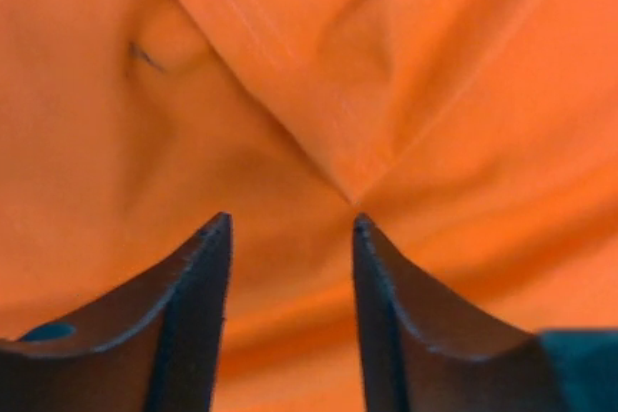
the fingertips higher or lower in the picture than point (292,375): higher
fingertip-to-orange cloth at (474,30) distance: 91 millimetres
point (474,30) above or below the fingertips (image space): above
